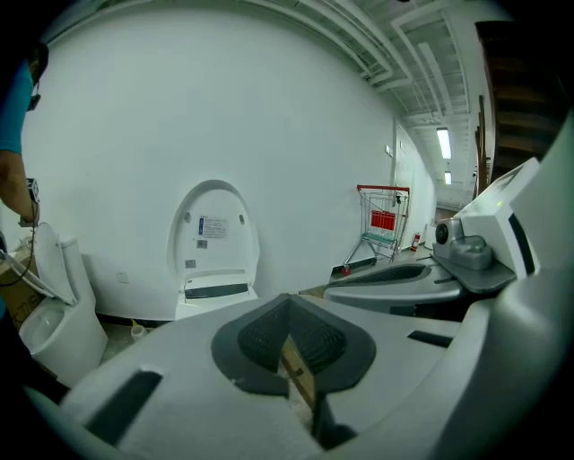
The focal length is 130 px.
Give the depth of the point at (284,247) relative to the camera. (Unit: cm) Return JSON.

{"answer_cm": 94.3}

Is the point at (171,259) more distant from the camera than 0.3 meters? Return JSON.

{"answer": true}

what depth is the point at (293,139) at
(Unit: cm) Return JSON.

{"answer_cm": 80.3}

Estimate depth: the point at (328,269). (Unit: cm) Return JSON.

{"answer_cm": 123.2}

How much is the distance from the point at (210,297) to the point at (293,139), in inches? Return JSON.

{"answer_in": 40.2}

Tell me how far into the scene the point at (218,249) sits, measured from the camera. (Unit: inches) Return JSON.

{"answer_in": 25.1}

